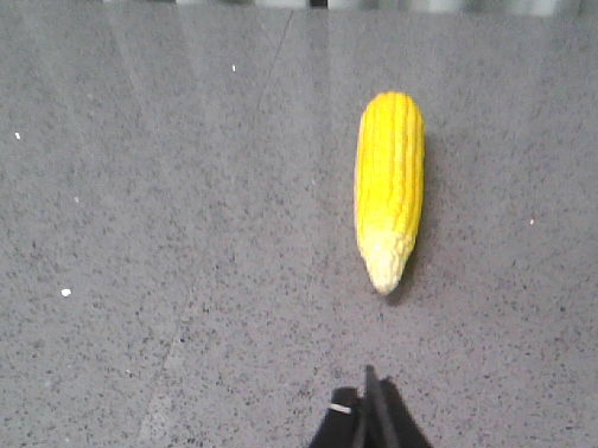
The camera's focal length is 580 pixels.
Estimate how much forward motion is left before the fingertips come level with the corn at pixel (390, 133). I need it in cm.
Around 32.4 centimetres.
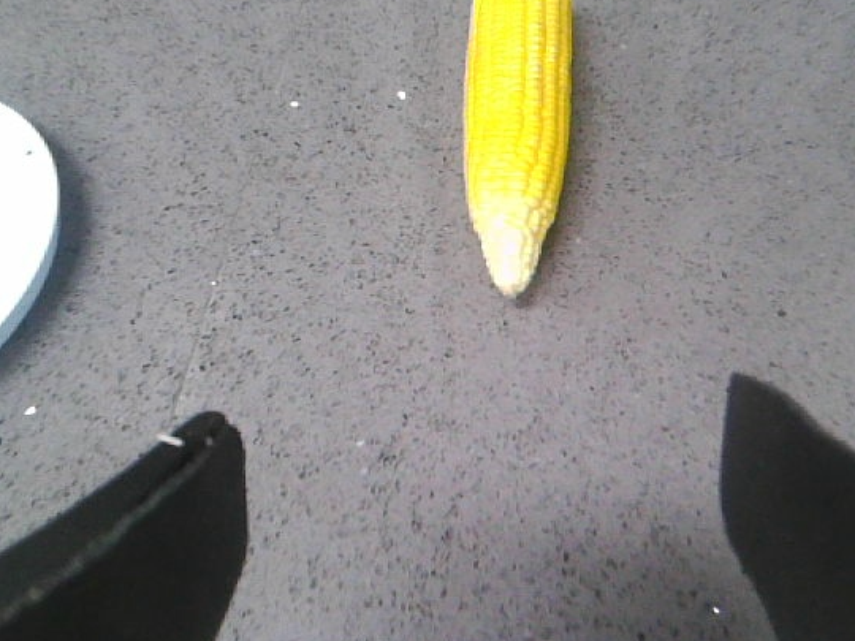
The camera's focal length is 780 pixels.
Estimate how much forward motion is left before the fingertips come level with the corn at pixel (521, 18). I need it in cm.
Around 26.7 centimetres.
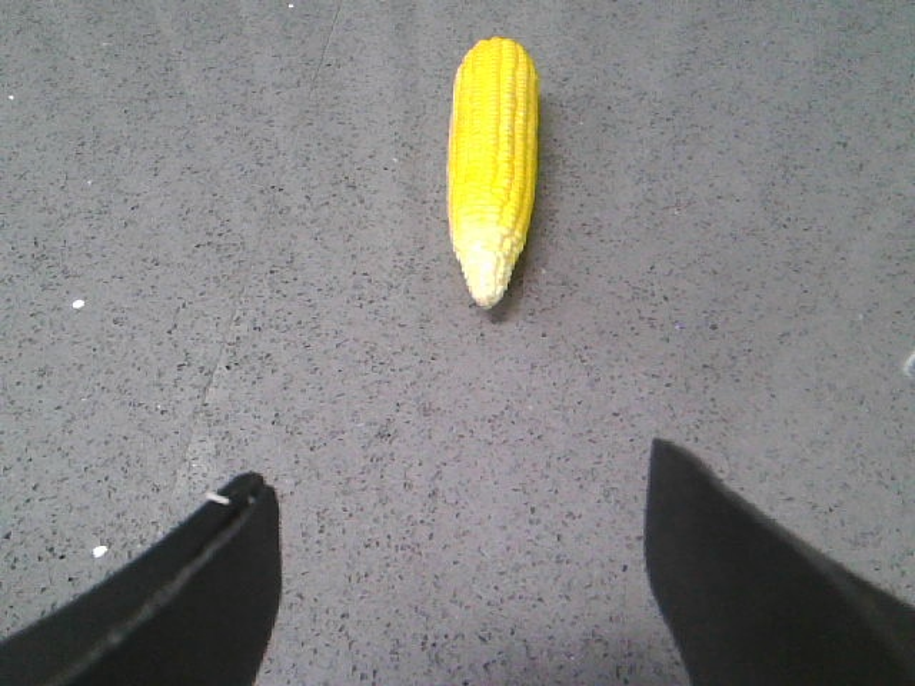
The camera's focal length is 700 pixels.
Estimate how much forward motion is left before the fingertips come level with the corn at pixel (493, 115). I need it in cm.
Around 29.1 centimetres.
